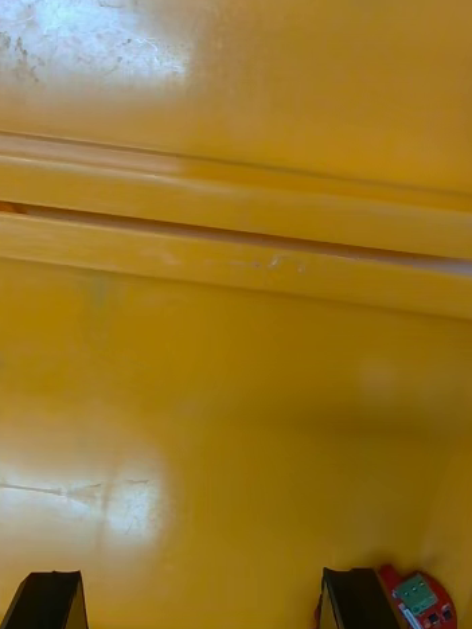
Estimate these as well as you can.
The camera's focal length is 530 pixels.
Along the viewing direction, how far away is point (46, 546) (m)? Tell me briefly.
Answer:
Roughly 0.282 m from the viewpoint.
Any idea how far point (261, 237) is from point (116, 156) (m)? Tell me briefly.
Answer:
That's roughly 0.082 m.
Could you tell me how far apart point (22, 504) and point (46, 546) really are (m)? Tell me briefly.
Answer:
Estimated: 0.029 m.
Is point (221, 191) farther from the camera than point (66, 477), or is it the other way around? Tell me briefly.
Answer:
It's point (66, 477).
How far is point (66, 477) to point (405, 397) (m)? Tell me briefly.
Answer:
Best guess: 0.178 m.
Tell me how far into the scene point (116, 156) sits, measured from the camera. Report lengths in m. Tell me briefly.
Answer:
Point (116, 156) sits about 0.219 m away.
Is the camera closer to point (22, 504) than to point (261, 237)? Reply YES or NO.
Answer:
NO
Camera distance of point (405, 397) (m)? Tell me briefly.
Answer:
That's 0.262 m.
